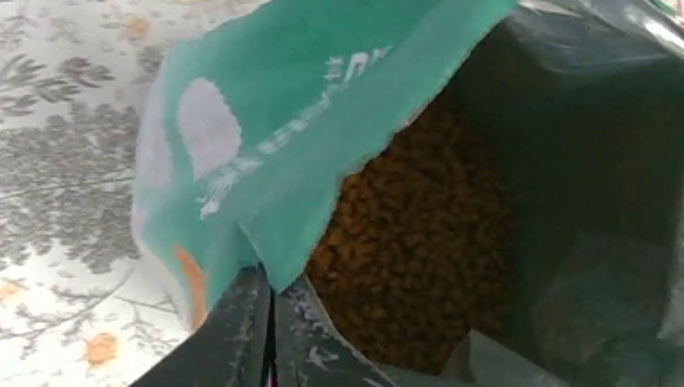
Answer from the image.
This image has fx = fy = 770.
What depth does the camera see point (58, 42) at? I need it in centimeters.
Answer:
Approximately 46.7 cm
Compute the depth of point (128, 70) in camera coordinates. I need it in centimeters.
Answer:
Approximately 48.1 cm
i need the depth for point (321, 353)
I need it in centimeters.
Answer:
Approximately 9.7 cm
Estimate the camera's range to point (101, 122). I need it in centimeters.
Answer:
Approximately 47.5 cm
